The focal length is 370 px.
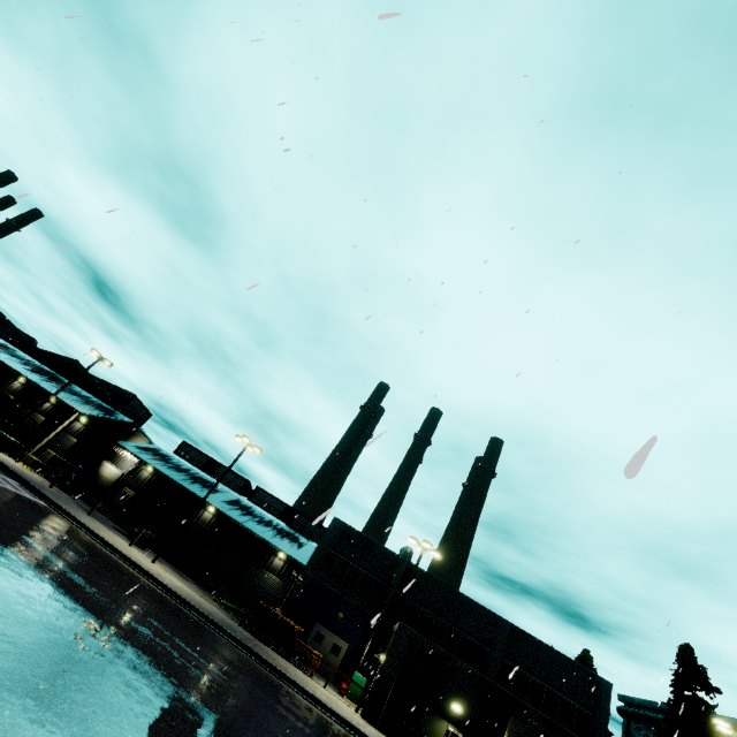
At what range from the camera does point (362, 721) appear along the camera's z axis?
19469 millimetres

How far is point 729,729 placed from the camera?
854 inches

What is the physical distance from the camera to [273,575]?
124ft

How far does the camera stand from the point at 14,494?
18.2m

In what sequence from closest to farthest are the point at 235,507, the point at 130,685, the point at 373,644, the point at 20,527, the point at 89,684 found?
1. the point at 89,684
2. the point at 130,685
3. the point at 20,527
4. the point at 373,644
5. the point at 235,507

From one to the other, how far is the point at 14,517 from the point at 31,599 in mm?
8159

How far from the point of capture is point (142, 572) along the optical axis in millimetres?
20000

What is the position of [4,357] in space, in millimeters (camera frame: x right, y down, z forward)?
(-37461, -1124, 37875)

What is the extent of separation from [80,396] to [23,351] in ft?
44.8

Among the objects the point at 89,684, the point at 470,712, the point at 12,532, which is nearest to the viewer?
the point at 89,684

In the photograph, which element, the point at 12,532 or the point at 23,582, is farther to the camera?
the point at 12,532

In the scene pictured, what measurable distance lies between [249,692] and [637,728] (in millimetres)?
64234

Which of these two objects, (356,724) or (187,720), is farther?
(356,724)

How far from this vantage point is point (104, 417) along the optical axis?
36.1 m

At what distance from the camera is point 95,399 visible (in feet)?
134

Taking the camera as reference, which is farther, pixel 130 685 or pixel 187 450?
pixel 187 450

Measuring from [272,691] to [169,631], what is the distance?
4.98 metres

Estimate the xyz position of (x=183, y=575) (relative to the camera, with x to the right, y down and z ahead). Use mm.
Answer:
(-15486, 17319, 30875)

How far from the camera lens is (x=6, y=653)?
6086 millimetres

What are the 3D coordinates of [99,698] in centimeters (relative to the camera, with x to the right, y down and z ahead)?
(-482, 591, 660)

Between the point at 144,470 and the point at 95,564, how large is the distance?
103 feet

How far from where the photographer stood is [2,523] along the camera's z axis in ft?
41.3

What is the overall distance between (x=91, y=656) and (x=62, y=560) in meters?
7.25
